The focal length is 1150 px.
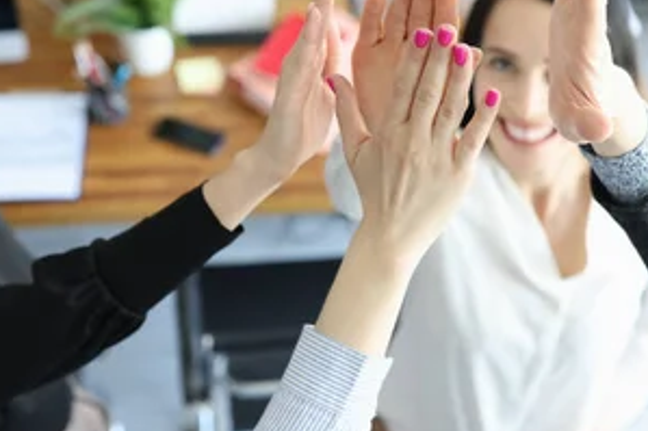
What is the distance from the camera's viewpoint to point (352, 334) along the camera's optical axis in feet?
3.14

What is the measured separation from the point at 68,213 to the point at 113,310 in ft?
3.18

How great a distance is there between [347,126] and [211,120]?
51.8 inches

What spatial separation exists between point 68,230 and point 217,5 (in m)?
0.86

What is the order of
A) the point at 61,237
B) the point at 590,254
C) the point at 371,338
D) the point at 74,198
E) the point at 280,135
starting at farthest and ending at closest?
the point at 61,237 → the point at 74,198 → the point at 590,254 → the point at 280,135 → the point at 371,338

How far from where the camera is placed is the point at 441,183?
38.0 inches

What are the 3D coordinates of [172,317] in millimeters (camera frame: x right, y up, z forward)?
(-382, -256, 2939)

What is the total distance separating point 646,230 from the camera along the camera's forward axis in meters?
1.10

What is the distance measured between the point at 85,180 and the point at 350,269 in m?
1.35

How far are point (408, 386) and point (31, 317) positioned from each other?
64 centimetres

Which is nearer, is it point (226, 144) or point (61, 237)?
point (226, 144)

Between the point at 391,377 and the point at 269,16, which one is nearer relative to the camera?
the point at 391,377

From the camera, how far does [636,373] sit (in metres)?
1.79

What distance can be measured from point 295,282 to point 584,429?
75cm

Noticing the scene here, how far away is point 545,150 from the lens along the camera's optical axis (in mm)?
1566

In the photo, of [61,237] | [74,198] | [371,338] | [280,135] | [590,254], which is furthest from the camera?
[61,237]

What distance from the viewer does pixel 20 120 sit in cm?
235

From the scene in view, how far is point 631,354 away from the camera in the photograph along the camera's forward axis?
5.85 ft

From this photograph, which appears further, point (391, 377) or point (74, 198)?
point (74, 198)

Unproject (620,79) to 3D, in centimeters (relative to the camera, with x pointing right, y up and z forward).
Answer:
(28, 13, 106)

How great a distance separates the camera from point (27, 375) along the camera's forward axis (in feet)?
4.32

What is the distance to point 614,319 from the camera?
1.65 metres

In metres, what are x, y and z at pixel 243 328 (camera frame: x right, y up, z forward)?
(-0.16, -0.22, 2.31)
